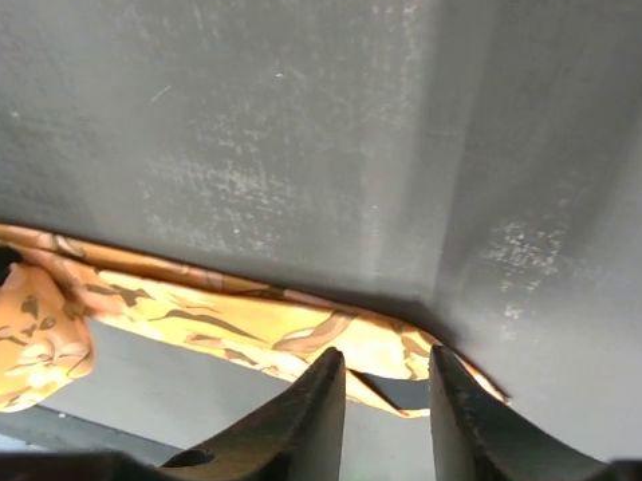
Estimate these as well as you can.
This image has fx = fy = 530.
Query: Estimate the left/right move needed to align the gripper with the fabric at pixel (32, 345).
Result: left: 5.0 inches
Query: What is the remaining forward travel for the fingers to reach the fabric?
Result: 0.9 inches
